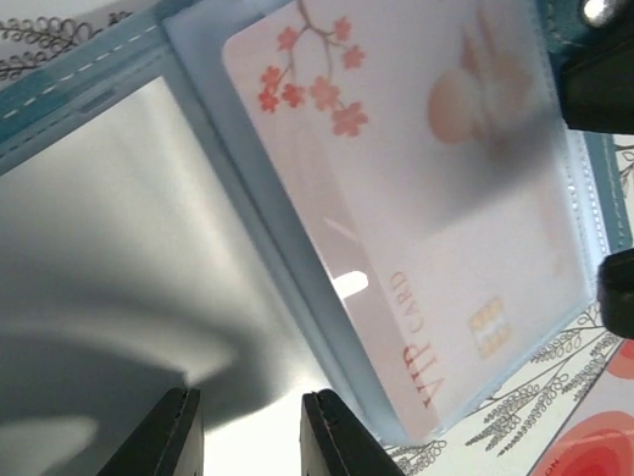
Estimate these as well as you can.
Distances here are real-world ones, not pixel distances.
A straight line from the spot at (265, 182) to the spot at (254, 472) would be 2.5 in long.
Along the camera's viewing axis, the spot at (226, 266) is 3.7 in out.
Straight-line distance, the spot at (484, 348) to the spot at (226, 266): 2.2 in.
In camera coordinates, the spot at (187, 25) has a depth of 2.9 in.
